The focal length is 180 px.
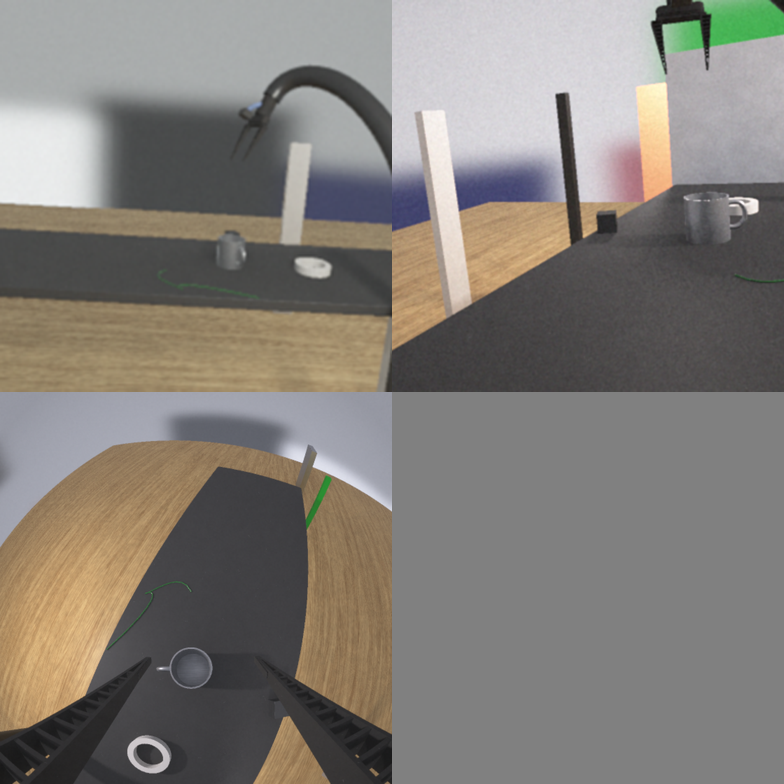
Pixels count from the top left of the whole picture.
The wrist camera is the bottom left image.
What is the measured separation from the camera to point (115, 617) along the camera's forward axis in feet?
4.48

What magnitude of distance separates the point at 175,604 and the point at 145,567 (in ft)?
3.88

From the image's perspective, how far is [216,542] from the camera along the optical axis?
0.61 meters

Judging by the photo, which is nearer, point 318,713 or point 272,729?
point 318,713

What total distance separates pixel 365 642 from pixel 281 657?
63.41 inches

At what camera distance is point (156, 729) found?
343mm

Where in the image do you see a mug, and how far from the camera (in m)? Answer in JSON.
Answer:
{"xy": [190, 668], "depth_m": 0.416}

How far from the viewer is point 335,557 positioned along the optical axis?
1594 mm

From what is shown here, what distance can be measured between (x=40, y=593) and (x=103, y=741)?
196.7cm

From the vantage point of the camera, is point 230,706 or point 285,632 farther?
point 285,632

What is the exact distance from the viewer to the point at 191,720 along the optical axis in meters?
0.35

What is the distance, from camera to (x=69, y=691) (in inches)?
41.50

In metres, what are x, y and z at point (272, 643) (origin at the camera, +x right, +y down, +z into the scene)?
(0.204, 0.150, 0.438)

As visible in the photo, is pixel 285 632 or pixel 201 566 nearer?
pixel 285 632

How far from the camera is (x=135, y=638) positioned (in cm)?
45.9

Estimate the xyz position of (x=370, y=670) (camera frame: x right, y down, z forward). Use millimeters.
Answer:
(1636, 774, 992)

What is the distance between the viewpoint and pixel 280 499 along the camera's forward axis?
2.430 ft

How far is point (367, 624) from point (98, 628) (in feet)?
8.39
